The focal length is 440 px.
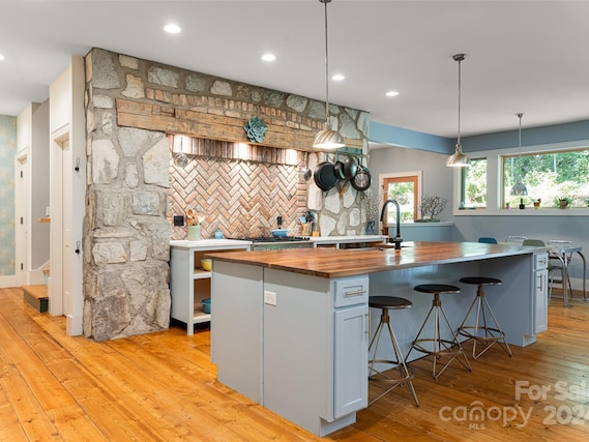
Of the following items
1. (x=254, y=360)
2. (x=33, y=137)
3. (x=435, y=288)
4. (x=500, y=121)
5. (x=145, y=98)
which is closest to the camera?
(x=254, y=360)

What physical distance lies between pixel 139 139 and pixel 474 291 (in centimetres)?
346

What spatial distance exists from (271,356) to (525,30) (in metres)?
3.19

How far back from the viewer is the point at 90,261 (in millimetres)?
3920

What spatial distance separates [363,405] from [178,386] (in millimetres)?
1260

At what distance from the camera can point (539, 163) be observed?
24.2 feet

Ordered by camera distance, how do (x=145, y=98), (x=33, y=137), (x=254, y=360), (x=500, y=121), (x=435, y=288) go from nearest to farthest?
(x=254, y=360) → (x=435, y=288) → (x=145, y=98) → (x=33, y=137) → (x=500, y=121)

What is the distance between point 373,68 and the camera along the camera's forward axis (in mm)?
4425

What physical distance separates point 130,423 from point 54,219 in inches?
123

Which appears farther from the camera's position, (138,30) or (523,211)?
(523,211)

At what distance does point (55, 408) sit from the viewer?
2.54 m

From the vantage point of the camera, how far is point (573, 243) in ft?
22.4

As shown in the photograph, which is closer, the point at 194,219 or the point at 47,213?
the point at 194,219

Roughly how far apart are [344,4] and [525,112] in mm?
4365

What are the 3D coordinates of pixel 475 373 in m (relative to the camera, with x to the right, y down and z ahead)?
(1.32, 1.11, 3.18)

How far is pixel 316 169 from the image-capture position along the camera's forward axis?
18.8ft

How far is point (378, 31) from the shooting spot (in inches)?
138

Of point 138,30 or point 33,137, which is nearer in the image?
point 138,30

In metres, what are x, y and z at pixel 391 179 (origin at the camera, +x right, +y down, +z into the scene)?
(2.21, -0.94, 9.89)

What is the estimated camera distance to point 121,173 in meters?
4.05

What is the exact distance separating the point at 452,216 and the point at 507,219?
1.06 meters

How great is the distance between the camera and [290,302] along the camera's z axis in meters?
2.37

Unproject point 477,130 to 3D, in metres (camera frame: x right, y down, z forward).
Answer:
(3.23, -1.59, 7.70)
